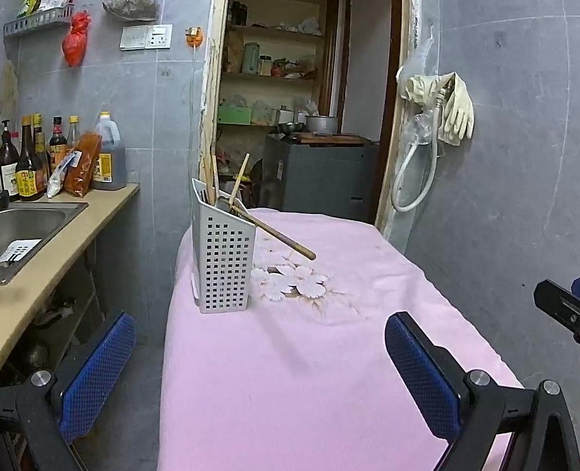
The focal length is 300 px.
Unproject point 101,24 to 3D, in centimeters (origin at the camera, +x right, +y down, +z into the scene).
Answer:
(-59.9, -69.9, 66.0)

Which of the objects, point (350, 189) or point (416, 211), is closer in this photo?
point (416, 211)

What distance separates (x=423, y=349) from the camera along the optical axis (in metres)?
0.09

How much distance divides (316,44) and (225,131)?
1.01m

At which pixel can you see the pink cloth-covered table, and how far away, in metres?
[315,375], 0.331 metres

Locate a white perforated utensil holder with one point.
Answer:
(223, 260)

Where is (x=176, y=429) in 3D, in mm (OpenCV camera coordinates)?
(-105, 190, 234)

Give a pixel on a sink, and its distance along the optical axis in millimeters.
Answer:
[9, 229], 600 millimeters

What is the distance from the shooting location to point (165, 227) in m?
1.01

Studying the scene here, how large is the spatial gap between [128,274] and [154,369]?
0.43 metres

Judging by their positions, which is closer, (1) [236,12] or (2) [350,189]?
(2) [350,189]

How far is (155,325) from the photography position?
1163 mm

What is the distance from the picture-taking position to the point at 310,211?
1.50m

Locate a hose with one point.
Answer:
[435, 141]

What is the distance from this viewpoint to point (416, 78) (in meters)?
0.88

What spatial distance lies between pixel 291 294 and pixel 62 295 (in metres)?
0.85

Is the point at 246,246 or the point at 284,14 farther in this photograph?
the point at 284,14

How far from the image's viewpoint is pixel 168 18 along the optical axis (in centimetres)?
71.8

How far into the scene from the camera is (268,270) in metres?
0.54

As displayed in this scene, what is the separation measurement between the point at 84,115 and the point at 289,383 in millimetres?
1003

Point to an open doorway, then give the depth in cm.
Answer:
(304, 91), 216.0 cm

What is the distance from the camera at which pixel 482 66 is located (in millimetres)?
718
